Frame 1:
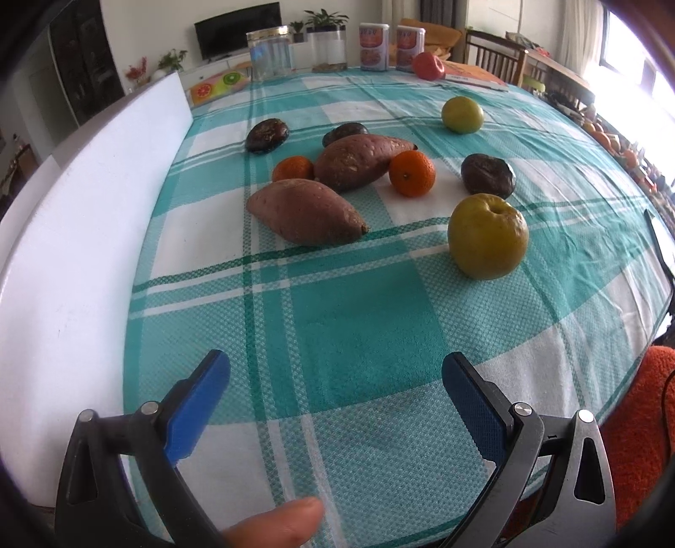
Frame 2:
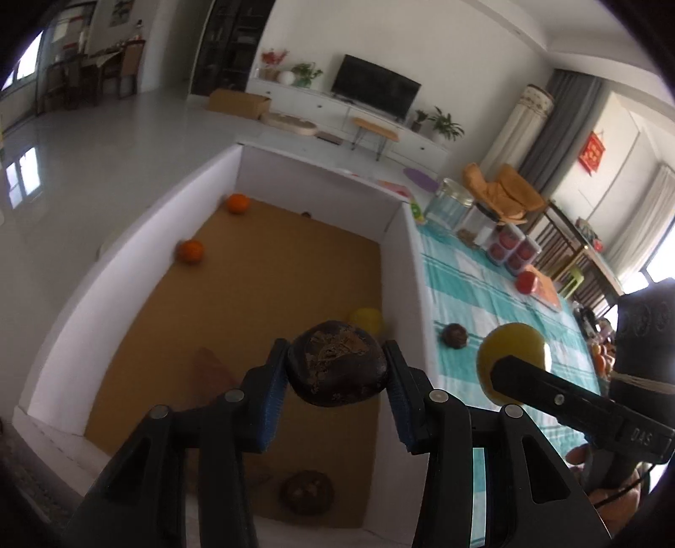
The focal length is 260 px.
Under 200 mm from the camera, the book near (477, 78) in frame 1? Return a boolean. False
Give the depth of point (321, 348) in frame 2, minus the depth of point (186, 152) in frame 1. -157 mm.
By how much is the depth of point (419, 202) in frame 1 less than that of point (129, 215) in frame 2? 835 mm.
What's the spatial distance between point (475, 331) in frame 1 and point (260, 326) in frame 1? Approximately 115 mm.
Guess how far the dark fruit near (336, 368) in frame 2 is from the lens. Approximately 92 mm.
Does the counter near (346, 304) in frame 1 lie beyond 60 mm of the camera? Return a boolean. True
